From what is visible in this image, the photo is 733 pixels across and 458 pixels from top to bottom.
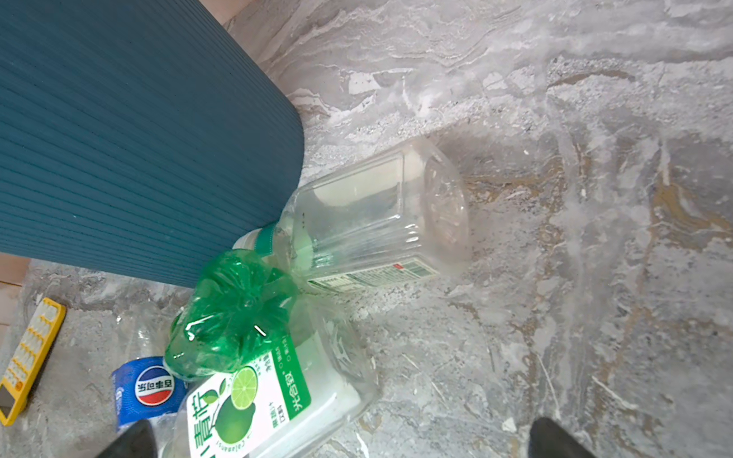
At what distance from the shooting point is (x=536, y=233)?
0.661 feet

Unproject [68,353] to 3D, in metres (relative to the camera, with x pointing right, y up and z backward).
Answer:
(-0.360, -0.141, -0.428)

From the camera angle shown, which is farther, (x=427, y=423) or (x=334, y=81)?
(x=334, y=81)

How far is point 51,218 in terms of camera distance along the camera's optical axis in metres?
0.193

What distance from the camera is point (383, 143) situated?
277 millimetres

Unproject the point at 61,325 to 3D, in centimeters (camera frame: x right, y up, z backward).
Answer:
(-40.1, -11.8, -46.4)

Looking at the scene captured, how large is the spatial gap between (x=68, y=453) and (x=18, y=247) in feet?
0.898

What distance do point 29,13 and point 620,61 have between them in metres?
0.283

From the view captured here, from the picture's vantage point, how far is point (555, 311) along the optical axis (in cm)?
18.5

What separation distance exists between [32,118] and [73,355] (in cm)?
37.5

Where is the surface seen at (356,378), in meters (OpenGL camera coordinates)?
(-0.007, -0.074, -0.198)

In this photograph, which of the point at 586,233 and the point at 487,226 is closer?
the point at 586,233

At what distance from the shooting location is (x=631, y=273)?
0.175m

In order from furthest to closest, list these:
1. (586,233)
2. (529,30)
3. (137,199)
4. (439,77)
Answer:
1. (439,77)
2. (529,30)
3. (137,199)
4. (586,233)

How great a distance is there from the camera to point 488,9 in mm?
266

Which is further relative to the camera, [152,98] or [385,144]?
[385,144]

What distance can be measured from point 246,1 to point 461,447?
553mm

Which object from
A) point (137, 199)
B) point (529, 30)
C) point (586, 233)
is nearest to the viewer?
point (586, 233)

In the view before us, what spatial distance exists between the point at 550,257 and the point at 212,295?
168mm

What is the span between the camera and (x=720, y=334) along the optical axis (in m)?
0.155

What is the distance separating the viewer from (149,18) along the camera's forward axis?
0.637ft

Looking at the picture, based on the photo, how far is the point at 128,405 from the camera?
0.853ft

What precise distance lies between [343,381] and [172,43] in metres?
0.199
